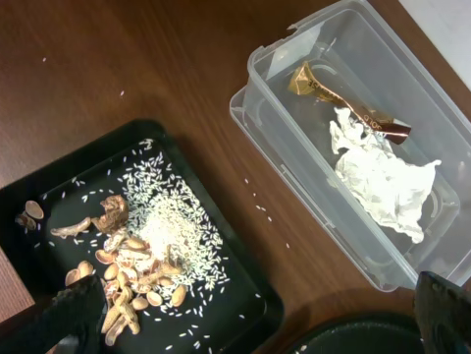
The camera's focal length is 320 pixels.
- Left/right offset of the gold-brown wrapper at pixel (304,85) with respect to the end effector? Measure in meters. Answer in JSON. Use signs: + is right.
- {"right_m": 0.055}
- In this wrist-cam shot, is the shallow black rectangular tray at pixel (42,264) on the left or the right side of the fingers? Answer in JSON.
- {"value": "left"}
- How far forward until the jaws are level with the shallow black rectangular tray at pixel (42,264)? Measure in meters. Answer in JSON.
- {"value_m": 0.182}
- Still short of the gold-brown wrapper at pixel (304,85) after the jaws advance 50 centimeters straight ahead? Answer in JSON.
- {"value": false}
